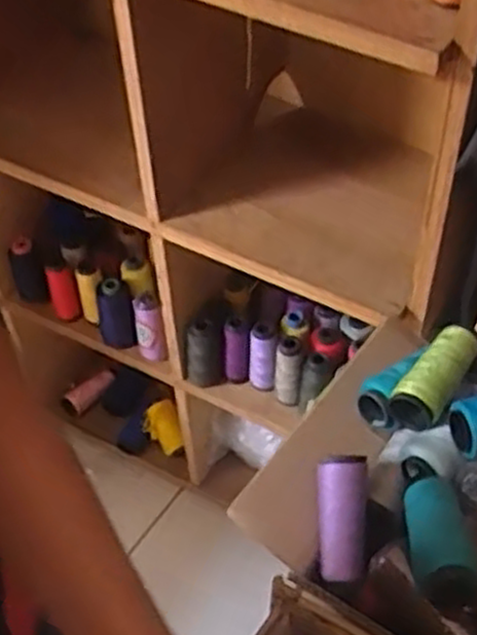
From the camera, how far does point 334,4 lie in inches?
27.14

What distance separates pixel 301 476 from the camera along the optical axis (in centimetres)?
70.2

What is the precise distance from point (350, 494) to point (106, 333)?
67.0 cm

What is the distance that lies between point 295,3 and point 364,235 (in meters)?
0.373

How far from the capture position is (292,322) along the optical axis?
1134mm

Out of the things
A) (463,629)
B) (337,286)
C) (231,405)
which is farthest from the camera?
(231,405)

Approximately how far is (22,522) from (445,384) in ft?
1.445

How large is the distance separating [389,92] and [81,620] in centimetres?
85.3

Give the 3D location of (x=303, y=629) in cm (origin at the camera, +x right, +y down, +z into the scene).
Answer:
(4.8, 22.6, 56.3)

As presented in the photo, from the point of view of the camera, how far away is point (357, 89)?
108.4 centimetres

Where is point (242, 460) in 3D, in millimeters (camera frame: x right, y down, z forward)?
(10, 252, 1387)

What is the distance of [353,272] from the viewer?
2.979ft

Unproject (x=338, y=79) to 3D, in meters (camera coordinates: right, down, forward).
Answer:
(0.140, -0.324, 1.085)

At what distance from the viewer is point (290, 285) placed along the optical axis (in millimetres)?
924

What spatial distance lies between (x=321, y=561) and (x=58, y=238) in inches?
30.87

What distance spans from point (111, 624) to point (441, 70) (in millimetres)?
527

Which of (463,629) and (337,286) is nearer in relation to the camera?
(463,629)

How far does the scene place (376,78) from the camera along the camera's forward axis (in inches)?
40.94

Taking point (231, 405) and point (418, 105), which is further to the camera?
point (231, 405)

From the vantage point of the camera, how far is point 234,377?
1.193 meters

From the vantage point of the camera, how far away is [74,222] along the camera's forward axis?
1.296m

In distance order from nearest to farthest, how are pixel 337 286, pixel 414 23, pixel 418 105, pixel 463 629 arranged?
1. pixel 463 629
2. pixel 414 23
3. pixel 337 286
4. pixel 418 105
